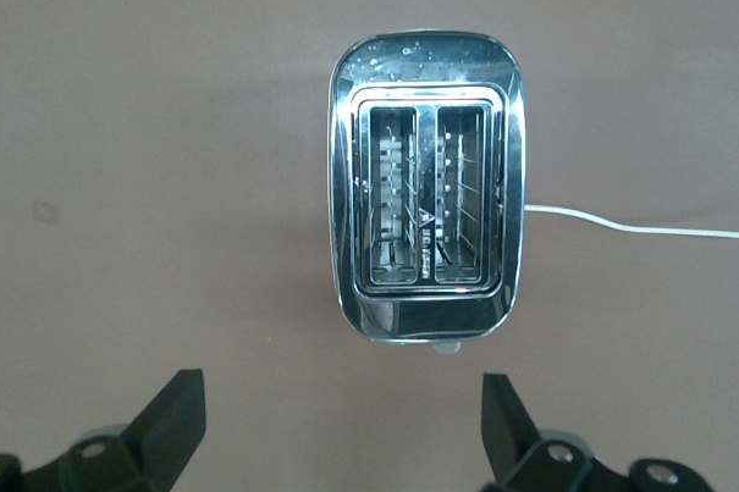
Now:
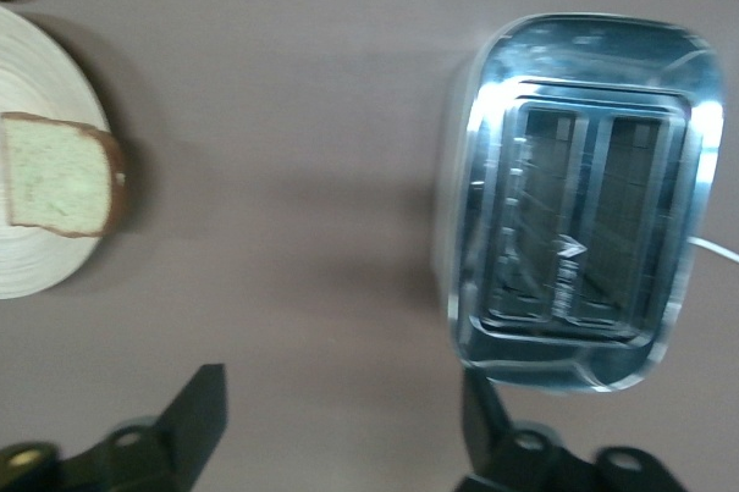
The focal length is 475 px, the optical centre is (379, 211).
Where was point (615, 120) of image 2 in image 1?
[444, 111]
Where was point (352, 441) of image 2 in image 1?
[299, 433]
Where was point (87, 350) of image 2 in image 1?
[43, 378]
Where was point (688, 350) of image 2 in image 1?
[585, 311]
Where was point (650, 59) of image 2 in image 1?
[462, 60]
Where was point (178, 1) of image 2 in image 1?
[100, 53]
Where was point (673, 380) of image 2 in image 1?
[577, 340]
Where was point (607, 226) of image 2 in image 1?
[470, 202]
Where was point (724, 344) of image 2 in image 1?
[615, 302]
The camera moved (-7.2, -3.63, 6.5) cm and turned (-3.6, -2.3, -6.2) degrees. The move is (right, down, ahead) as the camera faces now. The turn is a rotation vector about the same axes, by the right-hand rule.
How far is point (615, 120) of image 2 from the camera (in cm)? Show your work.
Match in image 1: (444, 111)
Lens distortion: small
Corrected for the turn = (444, 111) rotated by (3.6, 2.3, 6.2) degrees = (477, 88)
Parallax in x = 477 − 615 = -138 px
Pixels from centre = 477 − 379 = 98 px
Depth = (focal length × move right − pixels from centre × move ahead) / parallax = (475 × (-7.2) − 98 × 6.5) / (-138) = (-3420 − 637) / (-138) = -4057 / (-138) = 29.4 cm
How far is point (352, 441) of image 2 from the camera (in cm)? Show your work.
Match in image 1: (299, 433)
Lens distortion: small
Corrected for the turn = (299, 433) rotated by (3.6, 2.3, 6.2) degrees = (299, 388)
Parallax in x = 299 − 352 = -53 px
Pixels from centre = 299 − 379 = -80 px
Depth = (focal length × move right − pixels from centre × move ahead) / parallax = (475 × (-7.2) − (-80) × 6.5) / (-53) = (-3420 − (-520)) / (-53) = -2900 / (-53) = 54.7 cm
